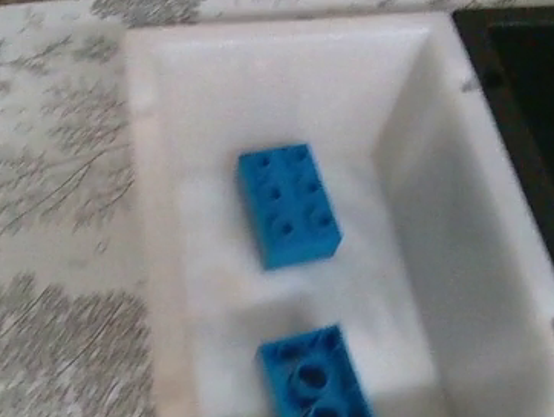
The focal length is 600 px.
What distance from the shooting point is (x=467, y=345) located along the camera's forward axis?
8.48 inches

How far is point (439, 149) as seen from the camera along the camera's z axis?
22.5cm

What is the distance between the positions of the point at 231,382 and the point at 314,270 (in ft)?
0.196

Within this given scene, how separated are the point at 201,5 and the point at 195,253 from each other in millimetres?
147

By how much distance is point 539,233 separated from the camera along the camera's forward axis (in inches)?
7.38

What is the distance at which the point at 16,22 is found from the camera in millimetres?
305

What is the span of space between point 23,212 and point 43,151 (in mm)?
32

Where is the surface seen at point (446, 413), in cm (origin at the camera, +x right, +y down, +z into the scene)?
(6.7, 8.1, 23.3)

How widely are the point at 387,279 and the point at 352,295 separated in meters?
0.018

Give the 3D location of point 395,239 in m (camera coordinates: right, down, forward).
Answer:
(0.053, 0.014, 0.267)

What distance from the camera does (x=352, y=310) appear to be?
250mm

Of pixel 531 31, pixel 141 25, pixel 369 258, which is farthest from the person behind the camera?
pixel 141 25

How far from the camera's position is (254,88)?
9.06 inches

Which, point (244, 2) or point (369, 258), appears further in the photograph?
point (244, 2)

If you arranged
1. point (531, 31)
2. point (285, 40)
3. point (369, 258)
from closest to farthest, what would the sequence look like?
point (285, 40) < point (531, 31) < point (369, 258)

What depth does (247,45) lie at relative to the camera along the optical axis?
0.696 feet

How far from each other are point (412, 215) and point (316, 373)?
0.265ft

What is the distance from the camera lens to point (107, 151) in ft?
0.900

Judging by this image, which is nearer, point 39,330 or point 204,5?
point 39,330

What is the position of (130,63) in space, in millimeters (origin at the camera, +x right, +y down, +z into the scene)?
(-49, -48, 202)

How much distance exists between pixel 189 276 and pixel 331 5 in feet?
0.586

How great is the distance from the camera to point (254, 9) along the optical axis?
1.078 ft

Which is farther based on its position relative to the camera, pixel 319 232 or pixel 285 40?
pixel 319 232
